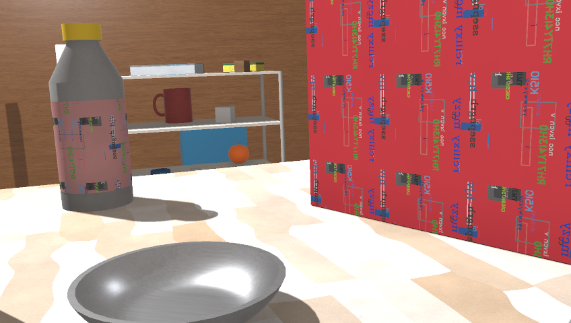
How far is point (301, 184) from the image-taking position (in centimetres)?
50.5

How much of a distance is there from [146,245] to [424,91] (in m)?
0.201

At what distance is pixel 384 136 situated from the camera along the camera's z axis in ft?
1.187

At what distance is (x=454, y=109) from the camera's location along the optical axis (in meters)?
0.321

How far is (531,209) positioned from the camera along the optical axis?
0.968 ft

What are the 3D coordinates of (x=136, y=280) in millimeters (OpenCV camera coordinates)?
(-72, 58, 259)

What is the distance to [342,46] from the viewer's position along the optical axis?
37.8 centimetres

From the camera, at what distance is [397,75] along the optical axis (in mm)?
347

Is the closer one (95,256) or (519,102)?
(519,102)

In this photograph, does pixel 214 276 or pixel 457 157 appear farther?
pixel 457 157

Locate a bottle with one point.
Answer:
(89, 124)

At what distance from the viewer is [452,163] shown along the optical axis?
0.327 m

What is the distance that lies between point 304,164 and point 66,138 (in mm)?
269

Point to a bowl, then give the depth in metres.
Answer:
[179, 284], 0.263 metres

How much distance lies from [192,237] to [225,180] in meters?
0.180

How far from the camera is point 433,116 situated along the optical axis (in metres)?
0.332

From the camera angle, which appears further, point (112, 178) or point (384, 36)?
point (112, 178)

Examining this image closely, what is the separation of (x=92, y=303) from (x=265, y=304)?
7.6cm

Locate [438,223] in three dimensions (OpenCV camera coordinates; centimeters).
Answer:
(9.7, 4.0, 34.1)
